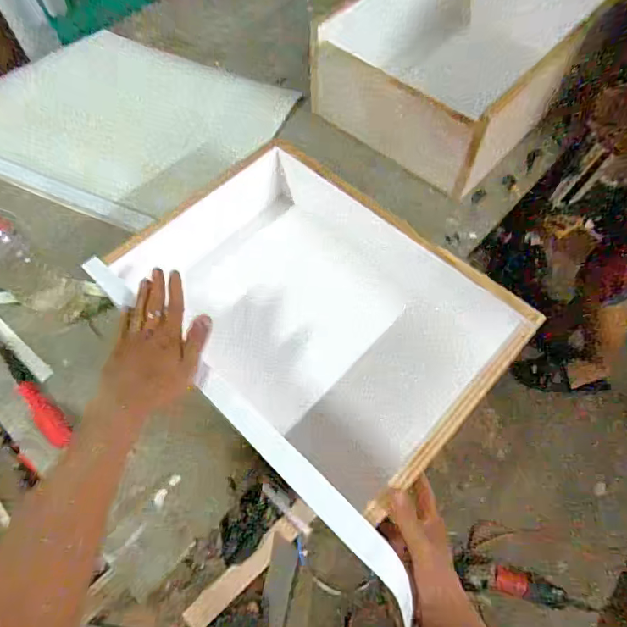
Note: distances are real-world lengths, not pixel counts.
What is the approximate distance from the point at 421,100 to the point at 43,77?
68.1 centimetres

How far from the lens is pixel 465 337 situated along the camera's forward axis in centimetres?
58.0

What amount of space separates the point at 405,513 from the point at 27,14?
200.0 cm

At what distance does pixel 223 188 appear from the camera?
26.38 inches

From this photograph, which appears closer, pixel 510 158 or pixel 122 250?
pixel 122 250

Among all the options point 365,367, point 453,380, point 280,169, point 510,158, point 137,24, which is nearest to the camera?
point 453,380

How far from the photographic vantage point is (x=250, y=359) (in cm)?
62.0

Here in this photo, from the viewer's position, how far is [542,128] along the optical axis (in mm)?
803

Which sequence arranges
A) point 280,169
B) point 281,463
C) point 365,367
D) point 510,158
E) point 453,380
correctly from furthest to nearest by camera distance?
1. point 510,158
2. point 280,169
3. point 365,367
4. point 453,380
5. point 281,463

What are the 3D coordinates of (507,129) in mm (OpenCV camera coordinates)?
(326, -310, 798)

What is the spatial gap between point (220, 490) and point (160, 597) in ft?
0.401

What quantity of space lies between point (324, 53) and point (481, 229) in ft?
1.250

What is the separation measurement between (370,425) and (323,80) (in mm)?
572

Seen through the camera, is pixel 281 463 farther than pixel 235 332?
No

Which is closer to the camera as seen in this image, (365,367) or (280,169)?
(365,367)

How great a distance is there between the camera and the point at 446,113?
70.2 centimetres

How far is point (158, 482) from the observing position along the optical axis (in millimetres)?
559

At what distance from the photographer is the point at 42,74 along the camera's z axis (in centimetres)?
86.8

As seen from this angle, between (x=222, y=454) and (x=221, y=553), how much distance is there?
0.108 metres

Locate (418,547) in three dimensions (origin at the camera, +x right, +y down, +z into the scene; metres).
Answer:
(0.102, 0.229, 0.463)

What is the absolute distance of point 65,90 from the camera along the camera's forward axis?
865 mm

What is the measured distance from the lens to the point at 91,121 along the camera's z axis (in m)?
0.852

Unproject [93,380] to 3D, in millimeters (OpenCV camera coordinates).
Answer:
(-300, 92, 649)
